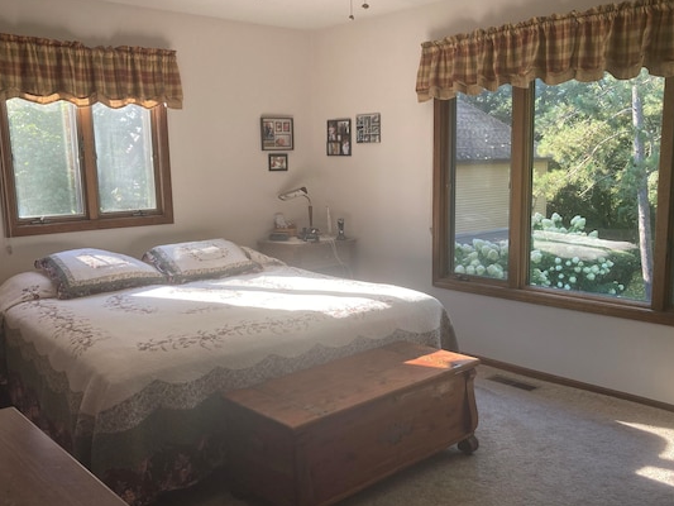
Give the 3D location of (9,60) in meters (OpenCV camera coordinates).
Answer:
(-1.86, -1.09, 3.78)

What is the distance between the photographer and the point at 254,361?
2.78m

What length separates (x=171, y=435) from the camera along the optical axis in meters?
2.56

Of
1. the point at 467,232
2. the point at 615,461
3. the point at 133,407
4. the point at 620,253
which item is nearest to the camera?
the point at 133,407

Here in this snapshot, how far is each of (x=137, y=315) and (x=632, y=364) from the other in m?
2.67

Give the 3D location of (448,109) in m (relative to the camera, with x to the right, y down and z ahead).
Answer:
(0.75, -0.96, 4.39)

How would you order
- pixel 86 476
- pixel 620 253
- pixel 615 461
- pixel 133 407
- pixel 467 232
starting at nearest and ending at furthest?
pixel 86 476
pixel 133 407
pixel 615 461
pixel 620 253
pixel 467 232

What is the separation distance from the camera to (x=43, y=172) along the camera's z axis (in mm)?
4109

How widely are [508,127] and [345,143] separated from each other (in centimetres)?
142

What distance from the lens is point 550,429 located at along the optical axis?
10.7 feet

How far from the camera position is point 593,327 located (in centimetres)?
375

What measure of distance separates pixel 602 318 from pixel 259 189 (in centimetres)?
268

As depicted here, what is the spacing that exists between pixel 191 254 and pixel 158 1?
1.63 metres

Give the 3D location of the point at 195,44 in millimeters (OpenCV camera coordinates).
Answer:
(-990, -1455, 4633)

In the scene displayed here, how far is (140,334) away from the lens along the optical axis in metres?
2.81

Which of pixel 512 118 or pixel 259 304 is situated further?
pixel 512 118

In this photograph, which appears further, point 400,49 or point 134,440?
point 400,49

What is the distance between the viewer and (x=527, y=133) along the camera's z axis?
4.00m

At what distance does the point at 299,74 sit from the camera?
5.24 metres

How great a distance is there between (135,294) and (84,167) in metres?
1.08

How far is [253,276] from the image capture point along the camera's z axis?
4208 millimetres

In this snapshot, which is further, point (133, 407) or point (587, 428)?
point (587, 428)

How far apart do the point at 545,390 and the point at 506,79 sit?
1.85 meters
